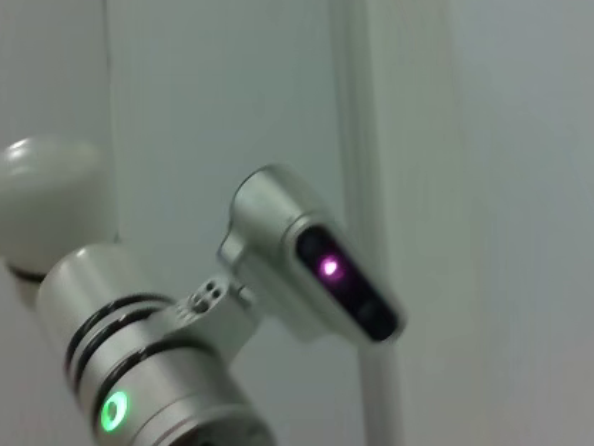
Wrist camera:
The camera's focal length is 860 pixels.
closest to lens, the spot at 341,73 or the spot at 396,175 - The spot at 396,175.
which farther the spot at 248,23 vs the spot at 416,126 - The spot at 248,23.
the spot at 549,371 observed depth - 78.4 centimetres.
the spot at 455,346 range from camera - 100.0 centimetres.
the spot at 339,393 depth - 126.0 centimetres.
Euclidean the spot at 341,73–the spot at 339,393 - 47.8 centimetres.
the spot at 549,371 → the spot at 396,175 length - 40.7 centimetres.
